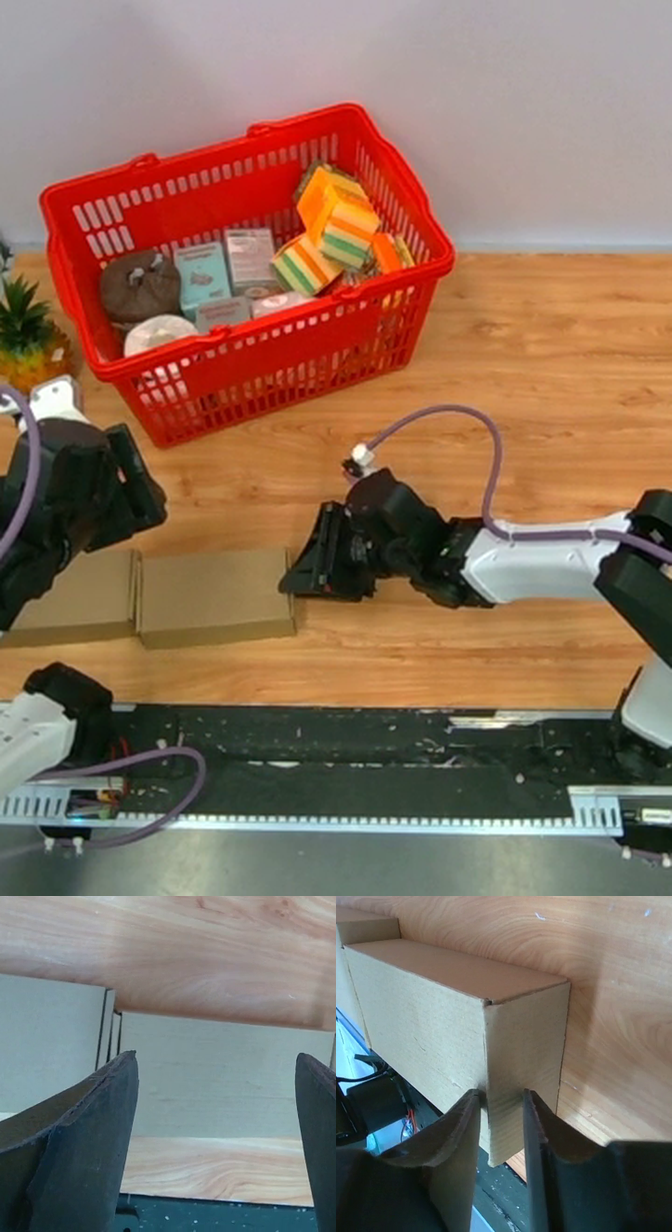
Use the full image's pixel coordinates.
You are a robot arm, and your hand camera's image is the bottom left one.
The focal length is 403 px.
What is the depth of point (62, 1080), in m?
0.272
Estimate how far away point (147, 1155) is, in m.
0.346
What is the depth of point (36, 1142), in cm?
6.8
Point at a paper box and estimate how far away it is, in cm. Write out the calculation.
Location: (236, 1041)
Opposite edges: (218, 1137), (229, 1023)
Size in the image = sqrt((229 - 218)^2 + (1137 - 1023)^2) = 115 px
Actual size ≈ 9.0 cm
Distance from the camera = focal length * actual size / size in the image = 403 * 9.0 / 115 = 31.5 cm
